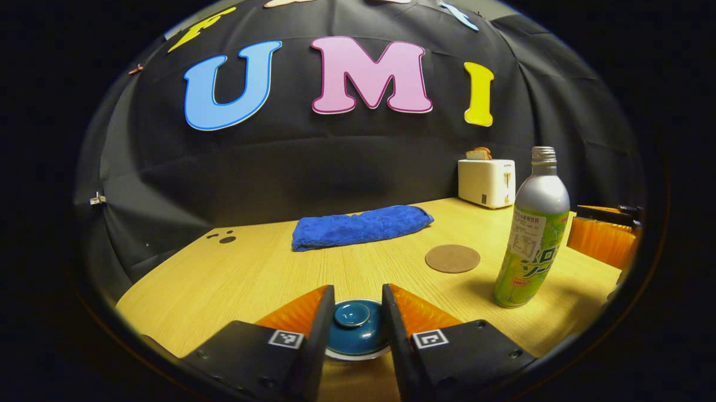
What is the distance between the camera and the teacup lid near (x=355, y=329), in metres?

Approx. 0.101 m

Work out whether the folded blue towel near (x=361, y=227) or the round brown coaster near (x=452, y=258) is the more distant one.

The folded blue towel

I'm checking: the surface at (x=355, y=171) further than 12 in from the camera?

Yes

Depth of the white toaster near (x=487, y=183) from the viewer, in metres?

Approx. 0.486 m

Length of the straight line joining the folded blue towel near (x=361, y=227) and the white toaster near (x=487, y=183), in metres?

Approx. 0.414 m

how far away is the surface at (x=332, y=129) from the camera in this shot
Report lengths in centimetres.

Approx. 48.0 cm

